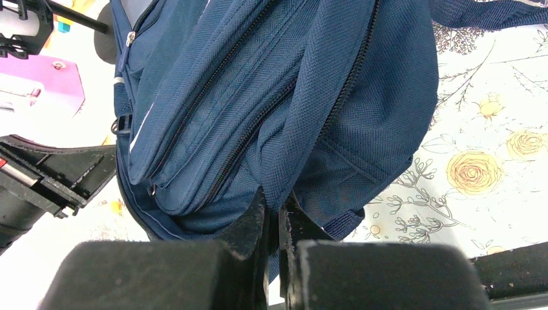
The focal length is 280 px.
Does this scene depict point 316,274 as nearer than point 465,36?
Yes

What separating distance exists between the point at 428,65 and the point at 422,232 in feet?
0.576

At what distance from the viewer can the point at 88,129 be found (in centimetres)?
54.7

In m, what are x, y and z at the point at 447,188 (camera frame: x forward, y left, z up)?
(0.238, -0.147, -0.026)

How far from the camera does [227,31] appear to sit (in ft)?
0.413

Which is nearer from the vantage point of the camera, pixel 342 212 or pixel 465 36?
pixel 342 212

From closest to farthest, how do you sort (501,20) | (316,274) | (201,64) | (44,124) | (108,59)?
(316,274) → (201,64) → (501,20) → (108,59) → (44,124)

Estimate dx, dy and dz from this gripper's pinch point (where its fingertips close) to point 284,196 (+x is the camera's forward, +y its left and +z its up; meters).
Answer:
(-0.035, -0.004, 0.003)

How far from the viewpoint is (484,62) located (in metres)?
0.227

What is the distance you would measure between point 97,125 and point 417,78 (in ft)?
1.879

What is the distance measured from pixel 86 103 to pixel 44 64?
100 millimetres

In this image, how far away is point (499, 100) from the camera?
0.222 meters

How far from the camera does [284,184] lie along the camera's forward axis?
0.367ft

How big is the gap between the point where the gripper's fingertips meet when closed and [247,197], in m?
0.019

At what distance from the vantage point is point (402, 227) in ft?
0.839

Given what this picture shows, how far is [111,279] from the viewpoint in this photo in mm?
32

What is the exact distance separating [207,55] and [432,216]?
0.226m

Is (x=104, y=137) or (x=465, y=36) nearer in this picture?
(x=465, y=36)

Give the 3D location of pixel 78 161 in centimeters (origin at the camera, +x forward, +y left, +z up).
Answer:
(30.7, 22.0, -0.3)

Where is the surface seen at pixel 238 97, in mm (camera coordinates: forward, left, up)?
(136, 18, 29)

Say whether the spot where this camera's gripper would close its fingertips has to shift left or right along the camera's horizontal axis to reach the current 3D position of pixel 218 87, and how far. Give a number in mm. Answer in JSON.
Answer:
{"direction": "left", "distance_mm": 29}

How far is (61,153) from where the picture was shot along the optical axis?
29.7 centimetres

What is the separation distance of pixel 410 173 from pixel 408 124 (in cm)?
14.2

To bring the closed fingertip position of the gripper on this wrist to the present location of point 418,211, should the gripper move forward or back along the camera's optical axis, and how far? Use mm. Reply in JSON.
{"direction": "forward", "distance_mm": 100}

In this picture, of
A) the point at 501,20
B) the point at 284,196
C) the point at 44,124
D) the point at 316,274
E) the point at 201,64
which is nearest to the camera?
the point at 316,274

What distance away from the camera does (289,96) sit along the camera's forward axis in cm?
12.6

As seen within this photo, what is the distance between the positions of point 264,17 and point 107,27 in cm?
50.2
